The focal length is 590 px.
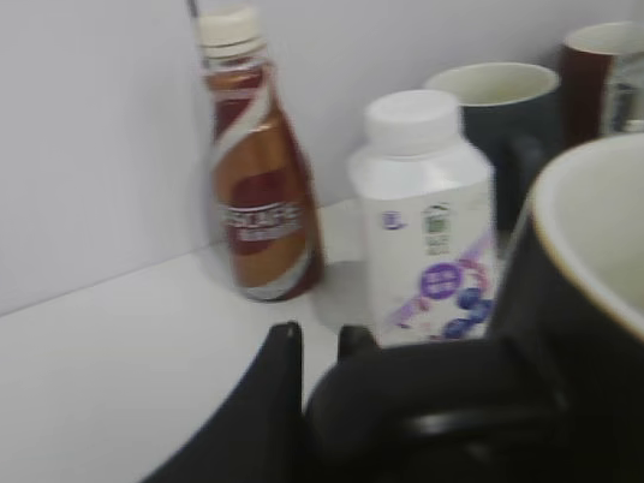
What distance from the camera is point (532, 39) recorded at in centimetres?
45.0

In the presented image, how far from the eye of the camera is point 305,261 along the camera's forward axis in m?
0.34

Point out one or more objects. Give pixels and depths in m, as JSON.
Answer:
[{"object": "cup", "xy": [618, 339], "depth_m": 0.069}]

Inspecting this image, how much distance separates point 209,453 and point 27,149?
0.32m

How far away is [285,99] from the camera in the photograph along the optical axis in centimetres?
39.3

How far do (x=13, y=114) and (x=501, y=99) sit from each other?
0.29m

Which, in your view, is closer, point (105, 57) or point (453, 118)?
point (453, 118)

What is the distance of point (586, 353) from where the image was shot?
7.5cm

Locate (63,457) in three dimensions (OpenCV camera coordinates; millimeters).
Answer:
(-118, 98, 273)

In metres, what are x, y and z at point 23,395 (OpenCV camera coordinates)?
(-0.156, 0.080, 0.312)

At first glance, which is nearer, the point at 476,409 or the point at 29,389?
the point at 476,409

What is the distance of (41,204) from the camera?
1.170ft

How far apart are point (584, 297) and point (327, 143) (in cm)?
35.6

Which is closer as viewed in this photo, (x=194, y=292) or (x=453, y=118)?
(x=453, y=118)

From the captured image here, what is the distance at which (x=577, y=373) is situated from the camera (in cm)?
7.7

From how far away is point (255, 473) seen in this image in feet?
0.23

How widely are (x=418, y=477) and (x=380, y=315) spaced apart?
0.21 metres

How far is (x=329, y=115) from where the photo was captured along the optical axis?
1.350 feet
